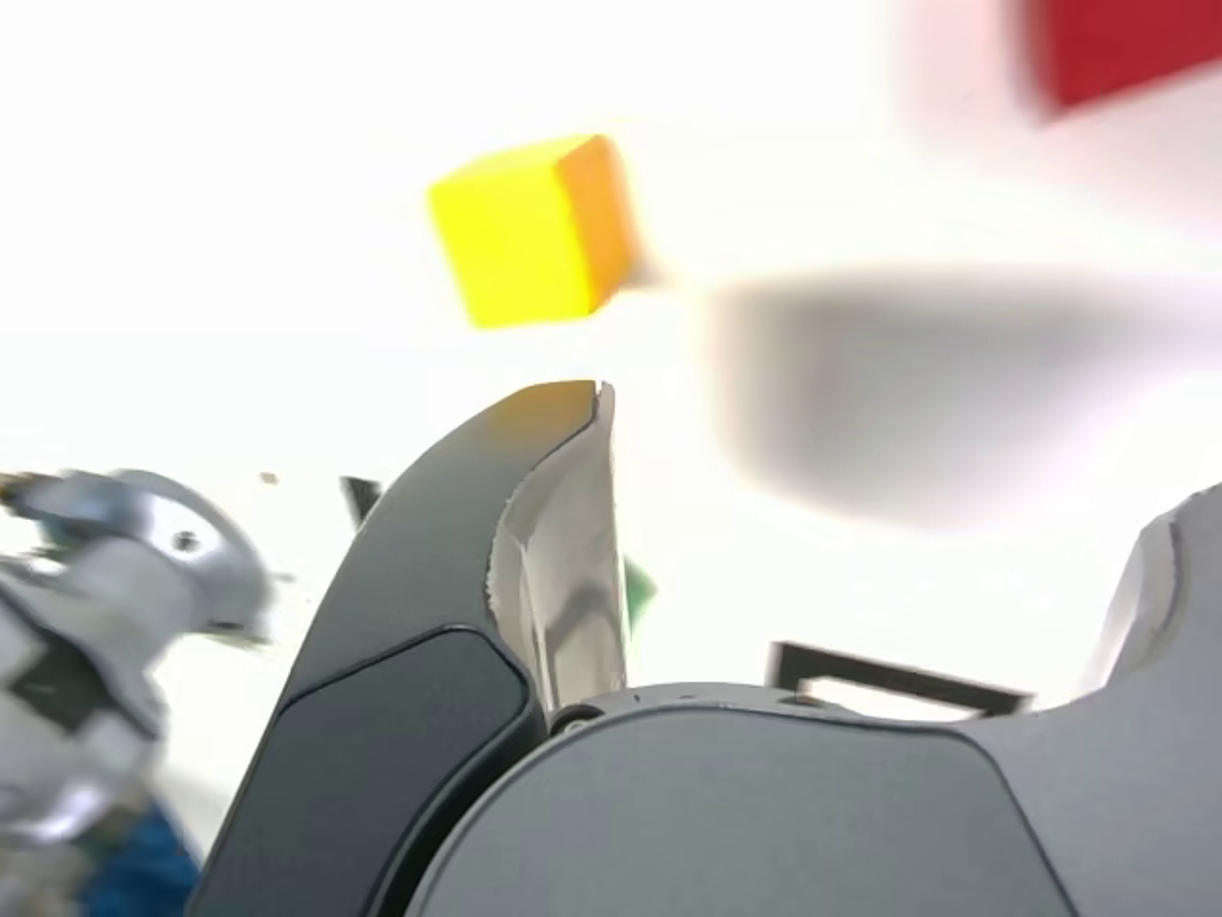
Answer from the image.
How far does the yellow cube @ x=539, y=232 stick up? 4.2 cm.
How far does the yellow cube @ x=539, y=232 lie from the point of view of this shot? 18.7 cm.
